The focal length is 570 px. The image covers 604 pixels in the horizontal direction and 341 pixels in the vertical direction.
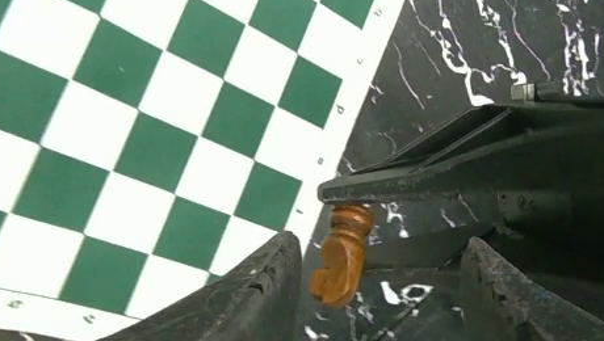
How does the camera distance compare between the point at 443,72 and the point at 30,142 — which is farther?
the point at 443,72

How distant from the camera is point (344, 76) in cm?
38.7

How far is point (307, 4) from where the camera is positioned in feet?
1.216

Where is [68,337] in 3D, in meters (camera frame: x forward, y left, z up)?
(0.328, 0.125, -0.091)

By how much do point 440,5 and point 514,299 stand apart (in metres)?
0.363

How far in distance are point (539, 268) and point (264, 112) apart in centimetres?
22.3

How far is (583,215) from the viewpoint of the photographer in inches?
7.18

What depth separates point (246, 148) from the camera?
36.1cm

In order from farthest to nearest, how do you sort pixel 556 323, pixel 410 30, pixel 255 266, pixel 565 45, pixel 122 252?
pixel 565 45
pixel 410 30
pixel 122 252
pixel 255 266
pixel 556 323

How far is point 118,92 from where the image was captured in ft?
1.073

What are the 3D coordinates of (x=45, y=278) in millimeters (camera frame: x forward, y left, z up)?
(319, 133, -57)

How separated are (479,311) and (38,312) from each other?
0.279m

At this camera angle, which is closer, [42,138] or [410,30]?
[42,138]

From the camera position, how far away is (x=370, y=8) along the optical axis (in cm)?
39.0

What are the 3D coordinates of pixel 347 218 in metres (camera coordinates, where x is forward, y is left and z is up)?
(0.206, -0.017, -0.017)

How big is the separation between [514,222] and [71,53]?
23.9 cm

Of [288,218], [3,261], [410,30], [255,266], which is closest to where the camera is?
[255,266]

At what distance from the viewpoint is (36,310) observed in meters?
0.319

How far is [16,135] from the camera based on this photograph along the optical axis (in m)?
0.309

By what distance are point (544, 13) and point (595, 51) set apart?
78 mm

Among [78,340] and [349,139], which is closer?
[78,340]

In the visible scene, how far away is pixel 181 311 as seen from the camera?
0.095 m

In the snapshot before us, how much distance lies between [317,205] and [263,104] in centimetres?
7.7
